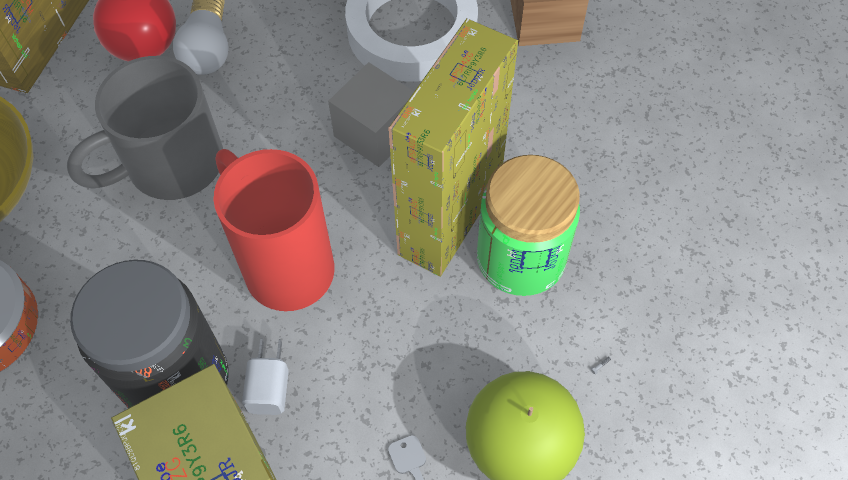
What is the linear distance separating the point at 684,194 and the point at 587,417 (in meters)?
0.196

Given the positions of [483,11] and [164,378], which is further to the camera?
[483,11]

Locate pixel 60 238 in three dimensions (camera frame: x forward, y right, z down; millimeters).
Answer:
(702, -272, -1)

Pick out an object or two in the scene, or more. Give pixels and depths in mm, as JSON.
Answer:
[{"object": "mug", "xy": [272, 207], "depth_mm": 665}, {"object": "plug", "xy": [265, 384], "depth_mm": 619}]

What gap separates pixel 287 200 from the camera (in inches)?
25.92

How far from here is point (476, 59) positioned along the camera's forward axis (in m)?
0.571

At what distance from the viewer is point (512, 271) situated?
25.18 inches

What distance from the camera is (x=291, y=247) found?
59.4cm

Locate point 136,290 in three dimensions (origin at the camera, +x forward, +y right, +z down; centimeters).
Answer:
(54.7, -16.8, 2.9)

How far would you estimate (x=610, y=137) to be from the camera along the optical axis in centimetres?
74.1

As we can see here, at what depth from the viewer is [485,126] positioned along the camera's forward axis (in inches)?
23.70

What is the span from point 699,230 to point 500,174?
0.182m

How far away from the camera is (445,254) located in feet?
2.181

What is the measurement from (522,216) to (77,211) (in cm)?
34.6

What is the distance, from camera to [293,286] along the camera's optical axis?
63.9 cm

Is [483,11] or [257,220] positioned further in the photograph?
[483,11]

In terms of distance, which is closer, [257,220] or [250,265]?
[250,265]

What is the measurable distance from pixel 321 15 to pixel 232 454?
0.417 m
